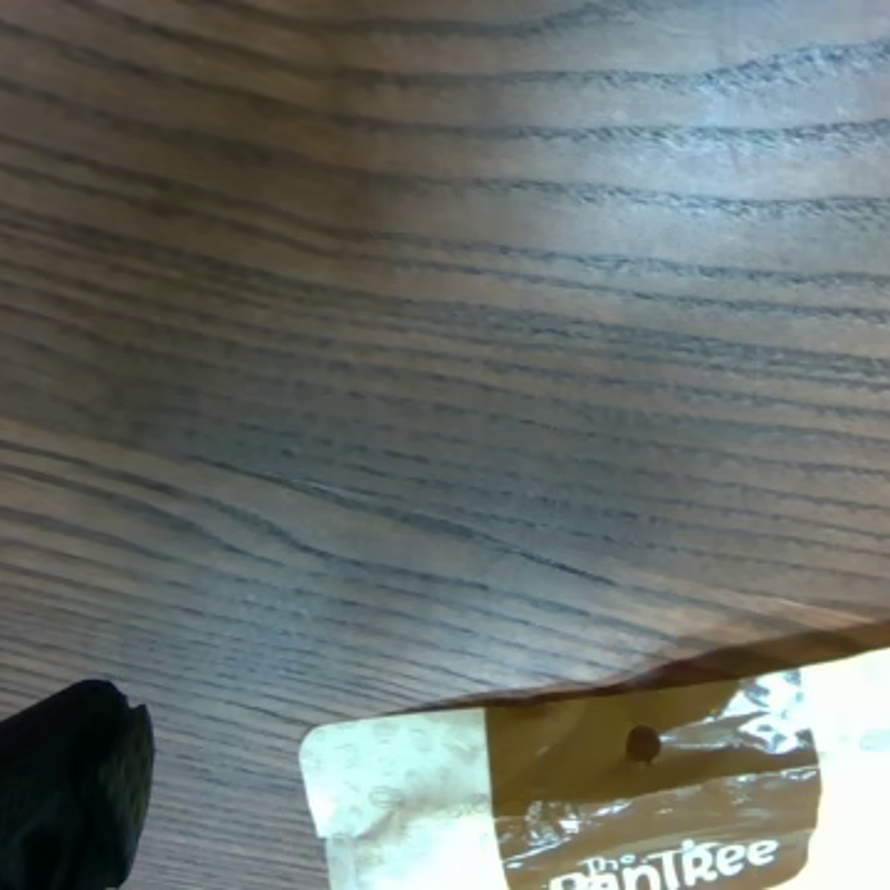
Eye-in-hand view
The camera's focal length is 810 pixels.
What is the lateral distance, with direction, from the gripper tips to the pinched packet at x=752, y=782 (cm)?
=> Around 5 cm right.
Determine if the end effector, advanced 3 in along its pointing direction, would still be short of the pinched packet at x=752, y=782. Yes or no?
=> No
